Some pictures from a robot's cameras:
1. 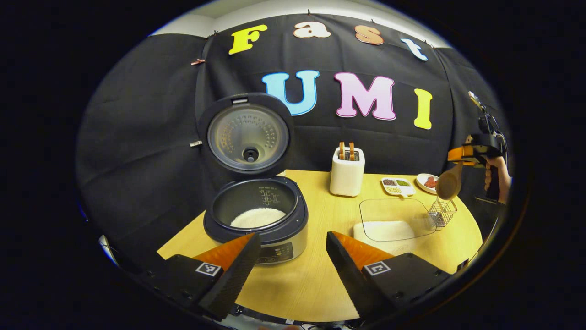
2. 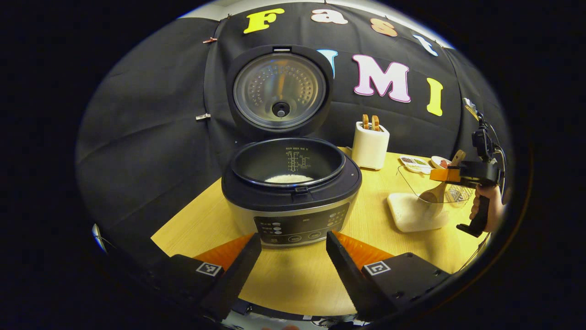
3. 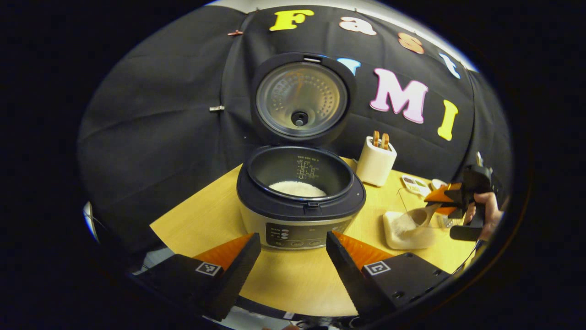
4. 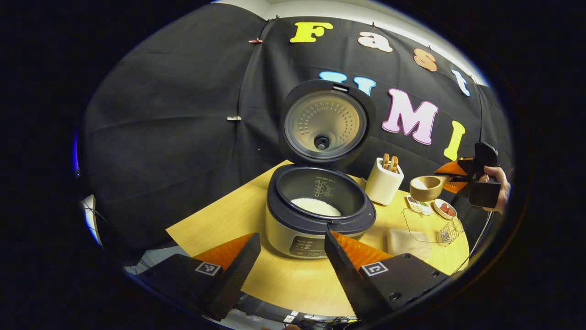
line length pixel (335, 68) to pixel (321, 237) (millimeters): 958
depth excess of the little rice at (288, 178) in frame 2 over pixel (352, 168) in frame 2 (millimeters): 156
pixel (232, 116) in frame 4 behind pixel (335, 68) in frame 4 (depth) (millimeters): 173
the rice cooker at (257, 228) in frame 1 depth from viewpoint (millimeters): 236
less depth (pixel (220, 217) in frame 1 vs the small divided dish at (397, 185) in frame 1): pixel (220, 217) in frame 1
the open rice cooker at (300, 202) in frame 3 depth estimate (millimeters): 200
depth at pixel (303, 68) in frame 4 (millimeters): 737
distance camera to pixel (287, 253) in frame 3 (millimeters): 252
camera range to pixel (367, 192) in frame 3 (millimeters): 479
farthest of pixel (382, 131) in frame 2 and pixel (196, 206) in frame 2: pixel (382, 131) in frame 2
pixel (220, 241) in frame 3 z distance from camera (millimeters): 252
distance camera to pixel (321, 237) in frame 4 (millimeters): 207
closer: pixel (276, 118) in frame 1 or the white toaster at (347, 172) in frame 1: pixel (276, 118) in frame 1
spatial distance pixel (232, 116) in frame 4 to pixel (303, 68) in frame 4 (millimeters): 585
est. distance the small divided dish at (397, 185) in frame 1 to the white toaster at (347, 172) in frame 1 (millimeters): 297
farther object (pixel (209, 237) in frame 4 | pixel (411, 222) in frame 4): pixel (411, 222) in frame 4
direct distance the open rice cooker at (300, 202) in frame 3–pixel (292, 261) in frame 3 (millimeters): 158
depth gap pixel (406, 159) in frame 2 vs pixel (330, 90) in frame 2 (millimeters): 253
